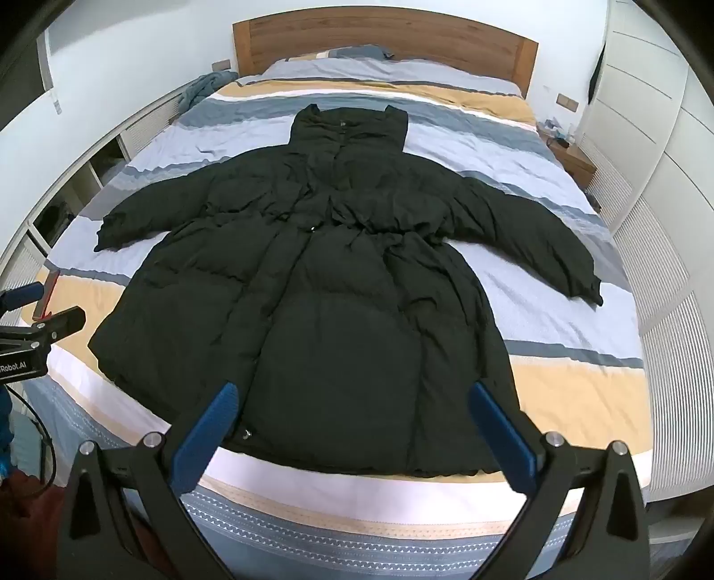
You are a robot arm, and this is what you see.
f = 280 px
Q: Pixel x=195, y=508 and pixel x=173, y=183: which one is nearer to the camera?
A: Pixel x=195, y=508
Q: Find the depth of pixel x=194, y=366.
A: 10.4 inches
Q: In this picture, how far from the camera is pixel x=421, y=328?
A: 11.4 inches
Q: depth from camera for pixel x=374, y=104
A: 33.6 inches
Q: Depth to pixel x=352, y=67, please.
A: 40.4 inches
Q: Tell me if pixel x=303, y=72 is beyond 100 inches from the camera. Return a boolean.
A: False
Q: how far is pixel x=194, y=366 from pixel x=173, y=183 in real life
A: 18.4 inches
